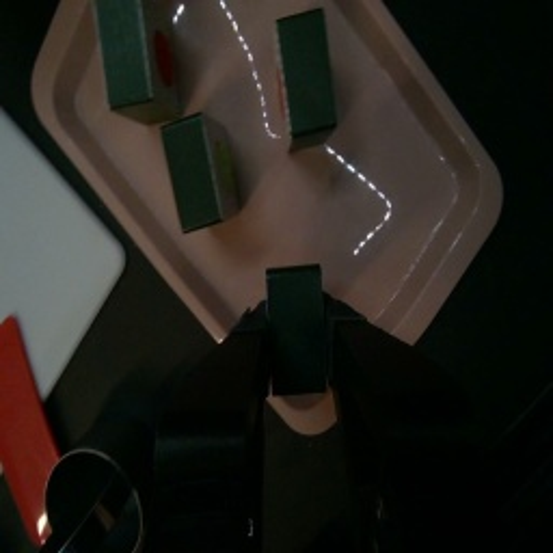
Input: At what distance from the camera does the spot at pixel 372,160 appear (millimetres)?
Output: 179
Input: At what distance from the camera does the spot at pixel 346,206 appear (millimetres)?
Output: 183
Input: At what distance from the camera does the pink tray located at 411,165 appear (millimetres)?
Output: 178
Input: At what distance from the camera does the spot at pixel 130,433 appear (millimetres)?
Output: 200
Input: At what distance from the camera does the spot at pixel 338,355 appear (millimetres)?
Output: 111
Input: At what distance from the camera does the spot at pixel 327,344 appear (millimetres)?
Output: 123
